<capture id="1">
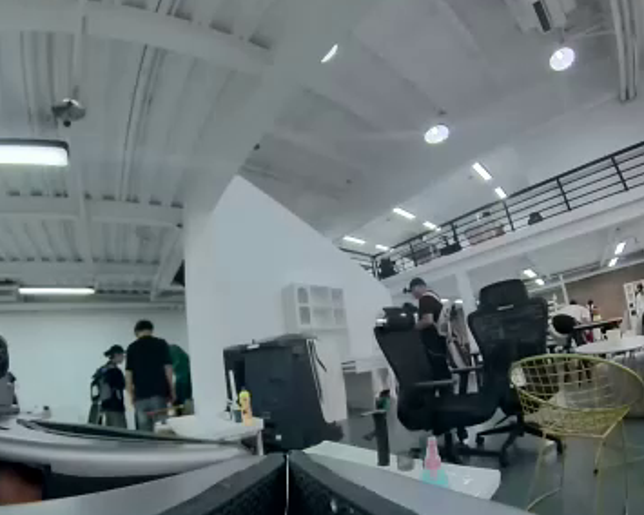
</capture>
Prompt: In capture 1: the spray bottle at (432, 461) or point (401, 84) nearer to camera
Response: That would be the spray bottle at (432, 461).

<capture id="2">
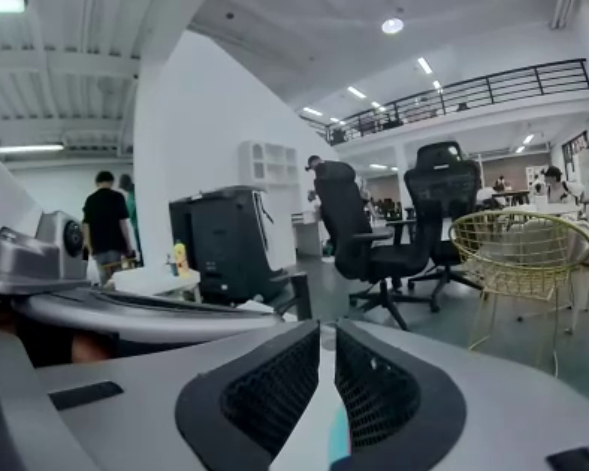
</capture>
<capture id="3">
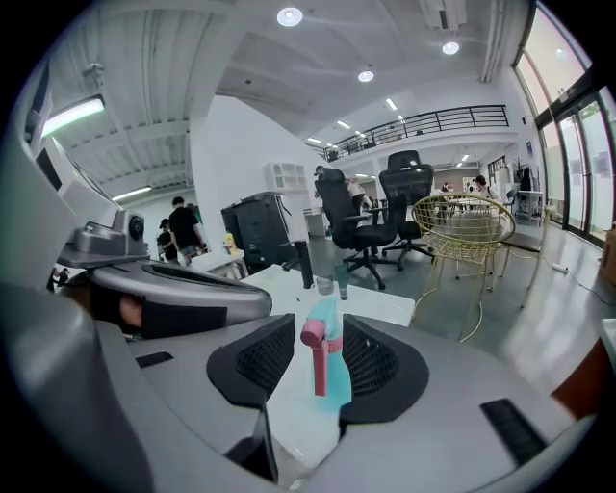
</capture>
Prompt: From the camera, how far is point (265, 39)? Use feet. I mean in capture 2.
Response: 14.9 ft.

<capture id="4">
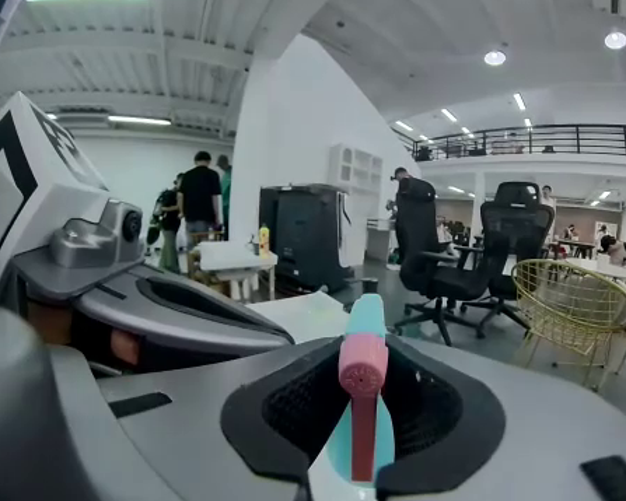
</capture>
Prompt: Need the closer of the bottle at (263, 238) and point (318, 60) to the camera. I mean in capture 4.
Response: The nearer one is the bottle at (263, 238).

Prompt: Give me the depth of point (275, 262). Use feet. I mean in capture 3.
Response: About 5.6 ft from the camera.

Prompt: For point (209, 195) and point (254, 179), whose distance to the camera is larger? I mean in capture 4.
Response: Point (209, 195) lies farther out.

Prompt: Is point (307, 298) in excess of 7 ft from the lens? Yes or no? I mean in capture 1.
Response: Yes

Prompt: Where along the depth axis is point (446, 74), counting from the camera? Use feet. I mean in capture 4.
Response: About 12.8 ft.

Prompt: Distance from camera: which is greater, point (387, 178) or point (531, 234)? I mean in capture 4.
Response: Point (387, 178), it's more distant.

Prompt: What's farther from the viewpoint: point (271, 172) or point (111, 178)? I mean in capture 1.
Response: point (271, 172)

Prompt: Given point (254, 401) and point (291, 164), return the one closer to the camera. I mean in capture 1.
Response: It looks like point (254, 401) is nearer.

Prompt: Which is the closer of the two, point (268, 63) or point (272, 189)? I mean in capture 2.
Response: Point (272, 189) is closer to the camera.

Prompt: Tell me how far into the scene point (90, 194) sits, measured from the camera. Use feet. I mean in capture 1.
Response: Point (90, 194) sits about 6.9 ft away.

